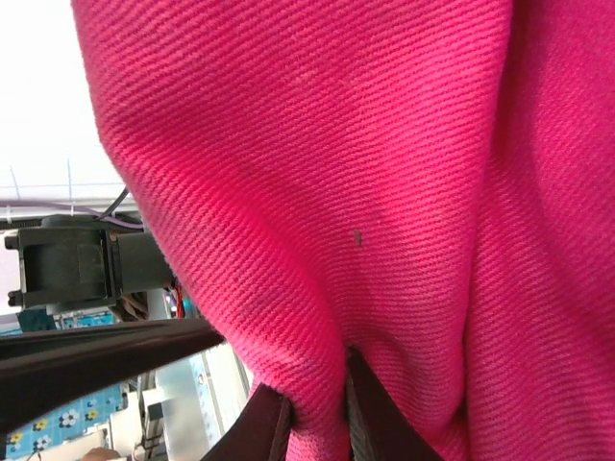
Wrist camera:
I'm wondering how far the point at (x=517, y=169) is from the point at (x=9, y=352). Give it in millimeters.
122 millimeters
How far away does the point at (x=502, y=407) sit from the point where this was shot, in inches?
3.2 inches
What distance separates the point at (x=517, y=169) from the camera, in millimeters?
76 millimeters
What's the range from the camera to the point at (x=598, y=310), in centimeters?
7.0 centimeters
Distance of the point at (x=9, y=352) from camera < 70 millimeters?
nope
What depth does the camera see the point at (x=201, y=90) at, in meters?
0.065 meters
